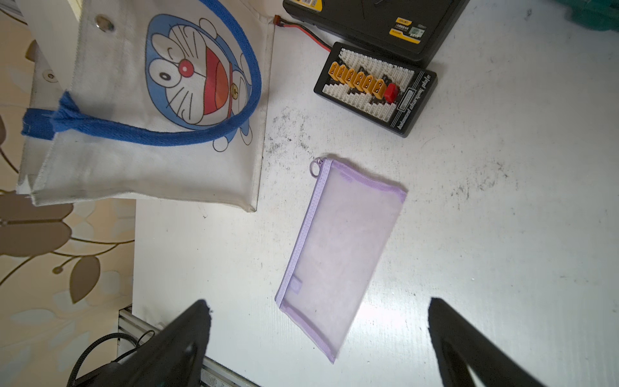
How much reach is still needed along the approach axis to get level with the canvas bag seen at (x=171, y=51), in centimetres? Tell me briefly.
Answer:
Estimated 19.7 cm.
left or right of the jaws: the canvas bag seen at (x=171, y=51)
Answer in a sentence.
Answer:
The answer is left.
